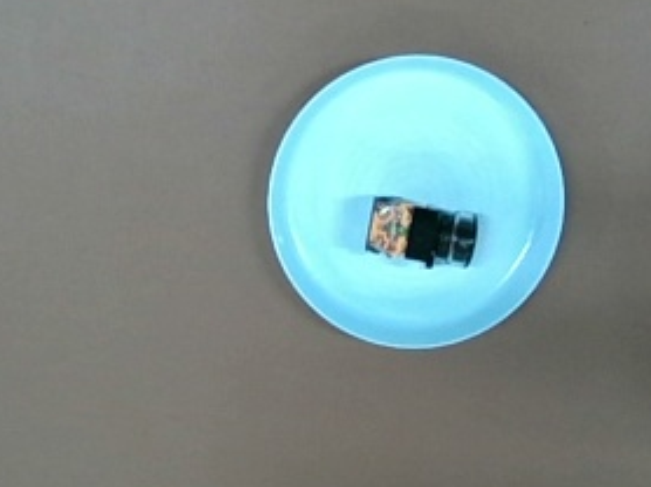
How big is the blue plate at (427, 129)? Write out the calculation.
Physical size ≈ 18.6 cm
Edge pixels: (270, 202), (565, 202)
Size in the image = 565 - 270 = 295 px
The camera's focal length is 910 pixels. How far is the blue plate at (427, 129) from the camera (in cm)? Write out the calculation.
Distance from the camera = focal length * physical size / size in the image = 910 * 18.6 / 295 = 57.4 cm
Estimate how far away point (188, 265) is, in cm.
59.4
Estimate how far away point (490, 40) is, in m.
0.576
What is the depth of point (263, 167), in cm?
58.6
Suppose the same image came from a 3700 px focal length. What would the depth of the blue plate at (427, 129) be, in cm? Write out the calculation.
Distance from the camera = focal length * physical size / size in the image = 3700 * 18.6 / 295 = 233.3 cm
